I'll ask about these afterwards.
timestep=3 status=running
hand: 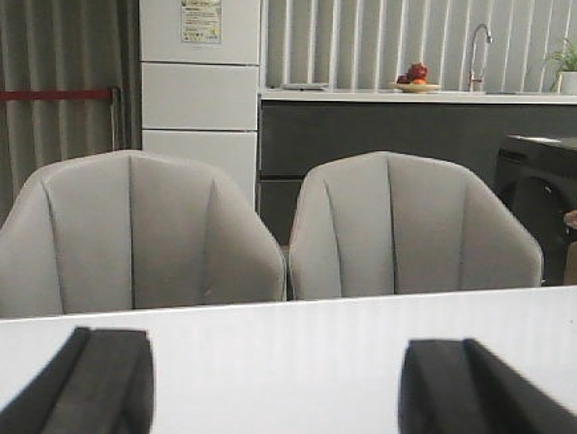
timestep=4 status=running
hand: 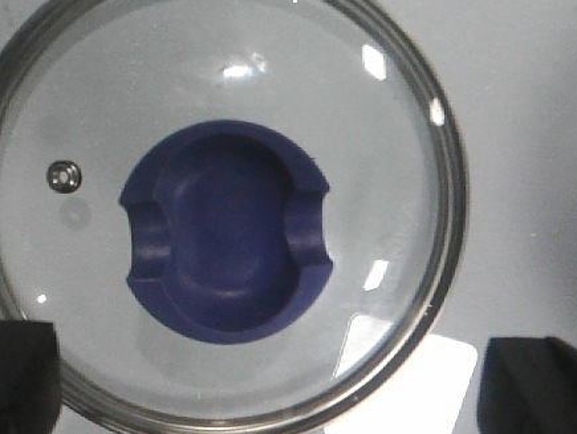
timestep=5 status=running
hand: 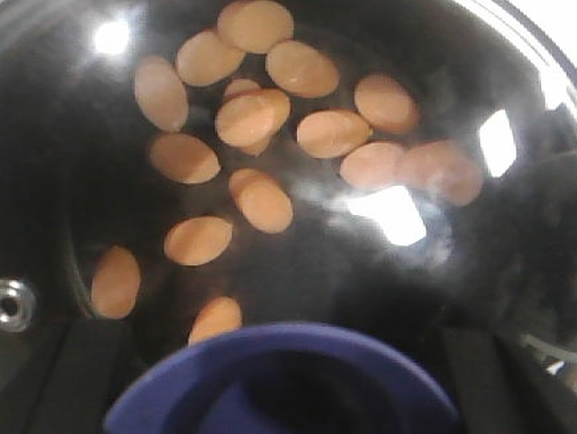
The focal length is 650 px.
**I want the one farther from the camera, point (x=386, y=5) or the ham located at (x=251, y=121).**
The ham located at (x=251, y=121)

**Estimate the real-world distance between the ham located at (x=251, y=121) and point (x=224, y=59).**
About 2.2 cm

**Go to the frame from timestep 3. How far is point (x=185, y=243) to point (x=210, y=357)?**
About 42.8 cm

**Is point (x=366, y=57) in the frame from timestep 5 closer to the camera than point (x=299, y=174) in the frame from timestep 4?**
No

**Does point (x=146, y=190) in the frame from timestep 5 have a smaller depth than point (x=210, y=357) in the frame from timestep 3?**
Yes

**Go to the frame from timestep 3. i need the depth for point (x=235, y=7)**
About 307.0 cm

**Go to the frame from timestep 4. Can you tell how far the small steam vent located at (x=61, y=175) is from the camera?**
About 20.2 cm

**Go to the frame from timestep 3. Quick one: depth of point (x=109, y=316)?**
About 84.8 cm

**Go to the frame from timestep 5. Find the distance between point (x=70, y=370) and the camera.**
About 9.5 cm

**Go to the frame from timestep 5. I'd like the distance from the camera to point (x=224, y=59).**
About 21.7 cm

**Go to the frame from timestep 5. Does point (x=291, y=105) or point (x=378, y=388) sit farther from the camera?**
Point (x=291, y=105)

